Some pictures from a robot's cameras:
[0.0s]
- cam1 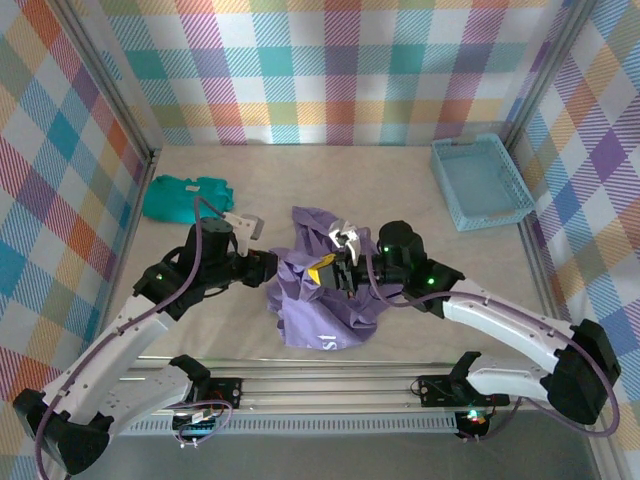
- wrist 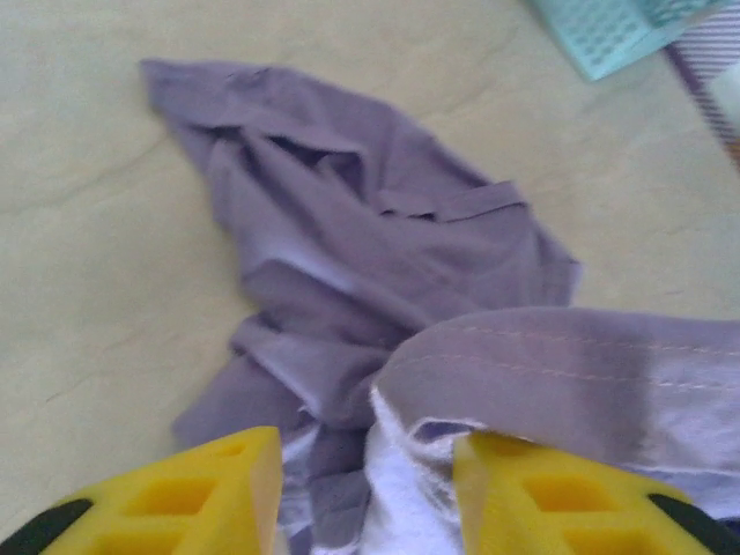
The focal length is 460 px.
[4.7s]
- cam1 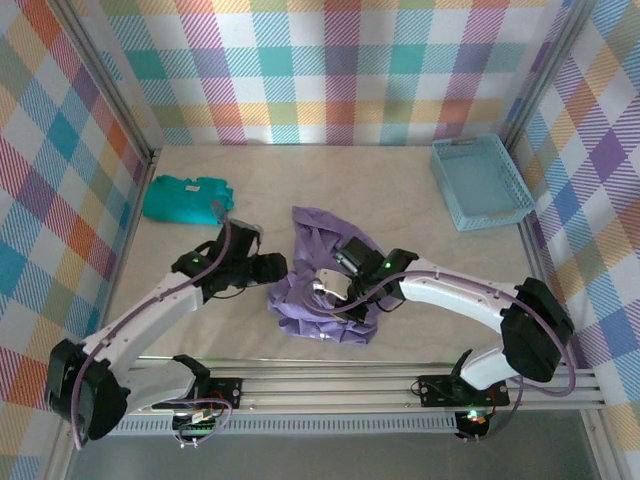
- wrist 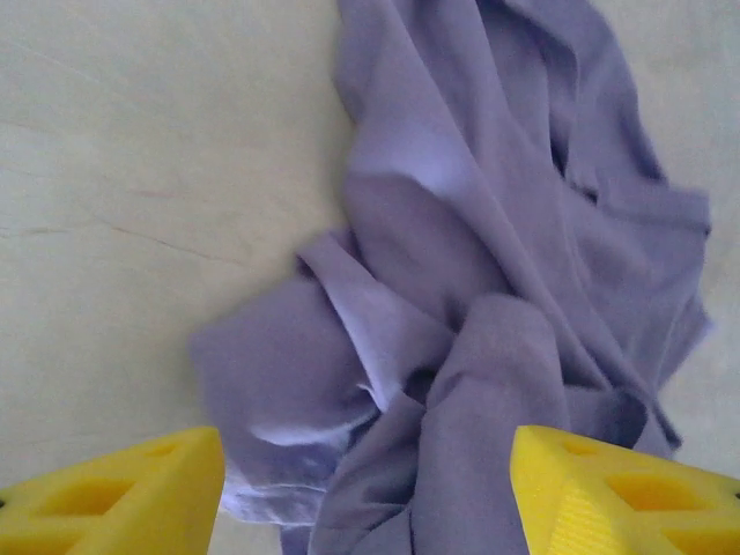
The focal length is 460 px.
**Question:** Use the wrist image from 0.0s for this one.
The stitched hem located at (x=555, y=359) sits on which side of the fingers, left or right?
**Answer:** right

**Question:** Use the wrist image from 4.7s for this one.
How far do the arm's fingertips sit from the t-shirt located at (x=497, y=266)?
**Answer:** 12.7 centimeters

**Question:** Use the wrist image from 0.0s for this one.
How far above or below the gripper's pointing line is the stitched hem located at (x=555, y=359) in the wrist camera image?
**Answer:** up by 2.2 centimeters

